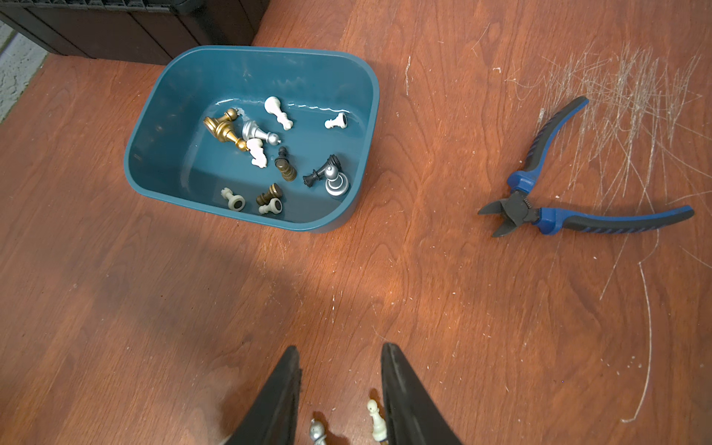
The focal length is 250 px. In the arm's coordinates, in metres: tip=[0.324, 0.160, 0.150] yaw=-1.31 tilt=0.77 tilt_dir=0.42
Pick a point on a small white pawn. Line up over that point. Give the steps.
Small white pawn: at (256, 149)
Where the gripper would land: (369, 326)
Gap right in the image ≈ -0.126 m
Gap up in the image ≈ 0.174 m
Image right, in the arm's axes = (cos(yaw), sin(yaw)) = (cos(-1.31), sin(-1.31)) = (0.258, -0.966)
Image up, in the arm's axes = (-sin(yaw), cos(yaw)) = (0.966, 0.258)
Move = gap right · image right + gap up · image up = -0.126 · (0.258, -0.966) + 0.174 · (0.966, 0.258) = (0.136, 0.167) m
New position = tip + move = (0.324, 0.160) + (0.136, 0.167) = (0.460, 0.327) m
Length of the move = √(0.136² + 0.167²) = 0.215 m
Lined up already (within 0.02 m)? 0.215 ≥ 0.02, so no
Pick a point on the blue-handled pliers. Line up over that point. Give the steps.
Blue-handled pliers: at (552, 220)
Where the gripper would land: (369, 326)
Gap right in the image ≈ 0.152 m
Gap up in the image ≈ 0.082 m
Image right, in the arm's axes = (cos(yaw), sin(yaw)) = (cos(-1.31), sin(-1.31)) = (0.258, -0.966)
Image up, in the arm's axes = (-sin(yaw), cos(yaw)) = (0.966, 0.258)
Move = gap right · image right + gap up · image up = 0.152 · (0.258, -0.966) + 0.082 · (0.966, 0.258) = (0.118, -0.126) m
New position = tip + move = (0.324, 0.160) + (0.118, -0.126) = (0.442, 0.034) m
Length of the move = √(0.118² + (-0.126)²) = 0.173 m
Lined up already (within 0.02 m)? 0.173 ≥ 0.02, so no
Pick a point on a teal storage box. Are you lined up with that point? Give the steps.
Teal storage box: at (179, 165)
Where the gripper would land: (369, 326)
Gap right in the image ≈ -0.227 m
Gap up in the image ≈ 0.165 m
Image right, in the arm's axes = (cos(yaw), sin(yaw)) = (cos(-1.31), sin(-1.31)) = (0.258, -0.966)
Image up, in the arm's axes = (-sin(yaw), cos(yaw)) = (0.966, 0.258)
Move = gap right · image right + gap up · image up = -0.227 · (0.258, -0.966) + 0.165 · (0.966, 0.258) = (0.101, 0.262) m
New position = tip + move = (0.324, 0.160) + (0.101, 0.262) = (0.425, 0.422) m
Length of the move = √(0.101² + 0.262²) = 0.281 m
Lined up (within 0.02 m)? 0.281 ≥ 0.02, so no
